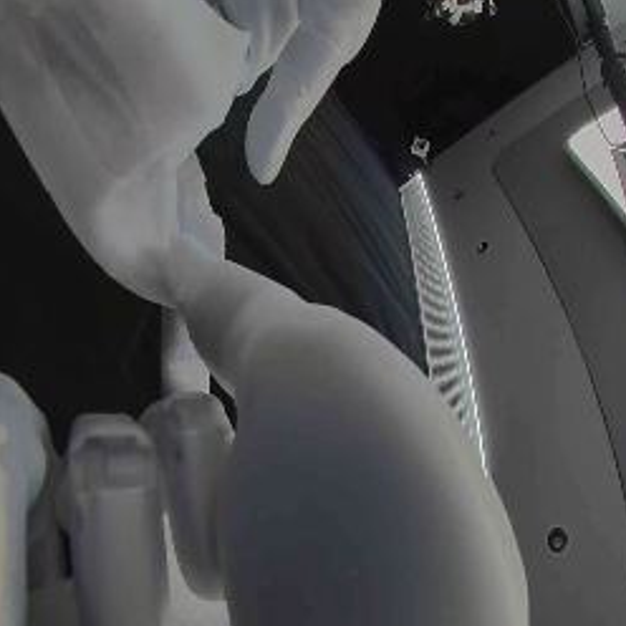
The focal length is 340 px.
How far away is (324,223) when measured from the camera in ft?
4.475

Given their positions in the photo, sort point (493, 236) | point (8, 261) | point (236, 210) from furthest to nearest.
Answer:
point (493, 236) > point (236, 210) > point (8, 261)

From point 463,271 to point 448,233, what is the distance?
0.360 metres

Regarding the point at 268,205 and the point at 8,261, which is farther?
the point at 268,205

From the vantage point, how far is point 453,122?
2.582 meters

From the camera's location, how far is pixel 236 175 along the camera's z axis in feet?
3.318

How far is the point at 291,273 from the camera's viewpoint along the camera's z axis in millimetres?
1036

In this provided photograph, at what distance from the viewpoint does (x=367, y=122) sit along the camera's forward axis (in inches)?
107.72

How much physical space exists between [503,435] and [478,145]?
6.087ft

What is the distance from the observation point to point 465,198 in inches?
87.92

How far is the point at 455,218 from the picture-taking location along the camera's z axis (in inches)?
87.17

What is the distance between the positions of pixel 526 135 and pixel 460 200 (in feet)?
1.962

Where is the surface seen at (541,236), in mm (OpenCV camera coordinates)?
(1191, -352, 1594)

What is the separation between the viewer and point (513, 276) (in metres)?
1.626

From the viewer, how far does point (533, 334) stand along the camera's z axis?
1385 millimetres

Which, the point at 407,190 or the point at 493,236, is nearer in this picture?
the point at 493,236

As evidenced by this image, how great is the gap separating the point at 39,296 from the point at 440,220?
7.860 feet

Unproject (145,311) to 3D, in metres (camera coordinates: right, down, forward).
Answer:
(-0.287, -0.008, 0.540)

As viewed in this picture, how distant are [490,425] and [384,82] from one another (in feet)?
7.168

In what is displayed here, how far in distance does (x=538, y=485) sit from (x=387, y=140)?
239.8 centimetres

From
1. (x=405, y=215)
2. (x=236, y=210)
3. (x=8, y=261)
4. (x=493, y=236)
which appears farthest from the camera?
(x=405, y=215)

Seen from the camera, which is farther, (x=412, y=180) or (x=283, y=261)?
(x=412, y=180)

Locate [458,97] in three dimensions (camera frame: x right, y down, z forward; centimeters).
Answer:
(117.4, -137.6, 246.6)
